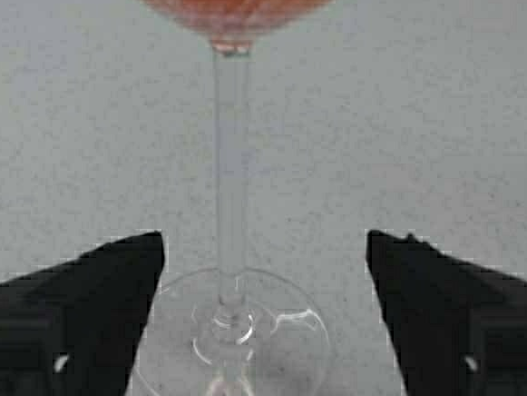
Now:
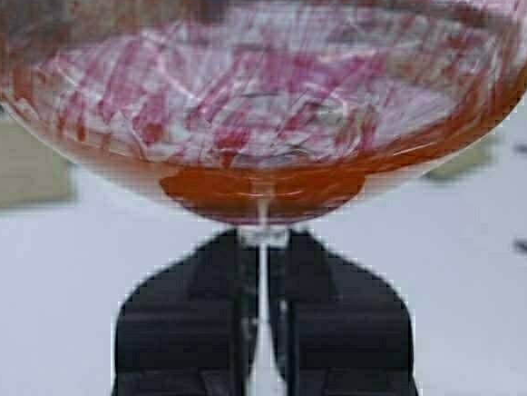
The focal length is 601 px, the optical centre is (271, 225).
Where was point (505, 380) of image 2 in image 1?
out of view
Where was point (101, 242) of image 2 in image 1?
out of view
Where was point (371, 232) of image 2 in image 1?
out of view
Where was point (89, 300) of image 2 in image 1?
out of view
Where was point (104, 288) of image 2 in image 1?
out of view
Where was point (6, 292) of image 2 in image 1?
out of view
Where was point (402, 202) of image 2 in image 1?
out of view
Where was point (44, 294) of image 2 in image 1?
out of view
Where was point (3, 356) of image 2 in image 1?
out of view
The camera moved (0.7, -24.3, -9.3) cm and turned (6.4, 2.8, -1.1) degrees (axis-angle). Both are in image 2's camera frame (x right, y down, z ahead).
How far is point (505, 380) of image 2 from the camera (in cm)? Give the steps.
Match in image 1: out of view, so can't triangulate
Depth by eye ≈ 56.0 cm
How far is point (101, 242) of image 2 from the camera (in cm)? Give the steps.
Match in image 1: out of view, so can't triangulate
Depth by eye ≈ 72.6 cm
